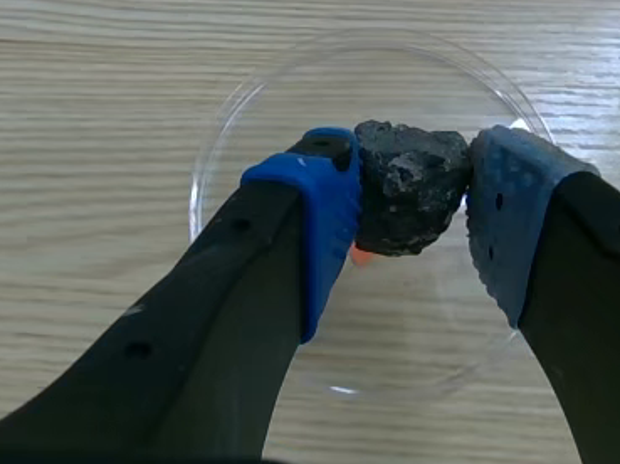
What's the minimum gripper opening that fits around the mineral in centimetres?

2.4

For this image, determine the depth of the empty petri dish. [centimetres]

18.2

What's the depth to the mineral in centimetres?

14.5

